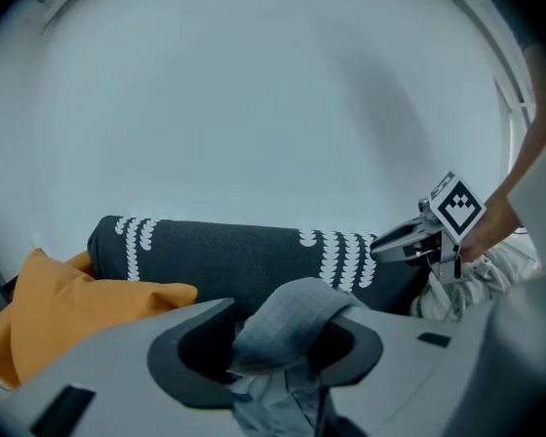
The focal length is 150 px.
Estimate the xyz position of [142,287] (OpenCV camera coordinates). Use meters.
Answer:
(-0.155, 0.082, 0.128)

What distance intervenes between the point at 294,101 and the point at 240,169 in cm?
26.7

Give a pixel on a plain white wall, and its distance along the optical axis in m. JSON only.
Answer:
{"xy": [242, 98], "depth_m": 0.367}

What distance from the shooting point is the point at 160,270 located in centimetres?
33.6

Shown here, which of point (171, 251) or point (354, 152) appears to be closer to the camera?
point (171, 251)

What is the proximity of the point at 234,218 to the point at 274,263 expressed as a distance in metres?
0.169

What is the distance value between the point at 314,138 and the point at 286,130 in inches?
3.34

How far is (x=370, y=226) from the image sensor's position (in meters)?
0.423

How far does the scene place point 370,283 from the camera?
1.220 feet

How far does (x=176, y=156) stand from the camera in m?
0.372

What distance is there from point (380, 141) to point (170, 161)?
67.2 centimetres

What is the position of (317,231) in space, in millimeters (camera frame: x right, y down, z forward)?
(122, 36, 398)

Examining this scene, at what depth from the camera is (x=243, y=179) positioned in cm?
39.4

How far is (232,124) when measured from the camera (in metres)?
0.378

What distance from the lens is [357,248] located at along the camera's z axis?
0.378 meters

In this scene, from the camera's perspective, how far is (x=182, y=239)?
350 mm
